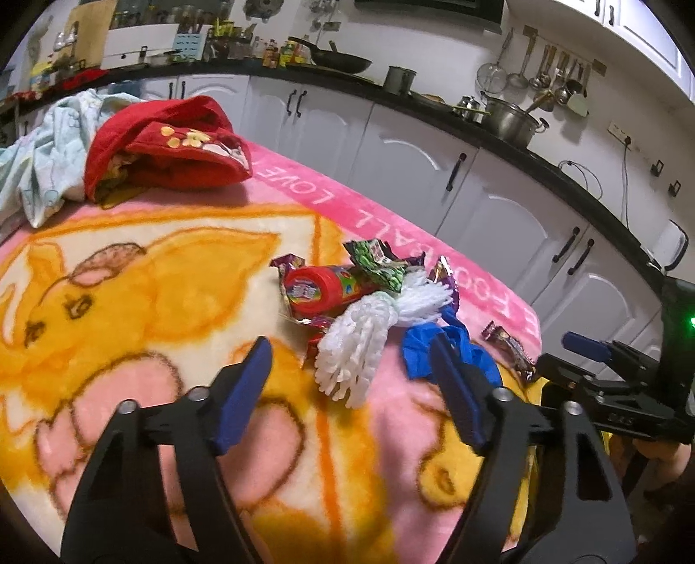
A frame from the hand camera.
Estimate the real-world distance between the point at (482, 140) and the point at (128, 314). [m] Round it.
Roughly 0.81 meters.

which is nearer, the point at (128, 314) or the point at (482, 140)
Looks like the point at (128, 314).

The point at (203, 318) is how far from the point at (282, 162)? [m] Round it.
Roughly 0.35 meters in a straight line.

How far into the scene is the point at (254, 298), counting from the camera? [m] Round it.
Looks like 0.20 meters.

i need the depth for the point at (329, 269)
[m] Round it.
Estimated at 0.17 meters.

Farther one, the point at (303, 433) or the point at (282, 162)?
The point at (282, 162) is further away.

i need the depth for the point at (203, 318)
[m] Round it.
It's about 0.17 meters away.

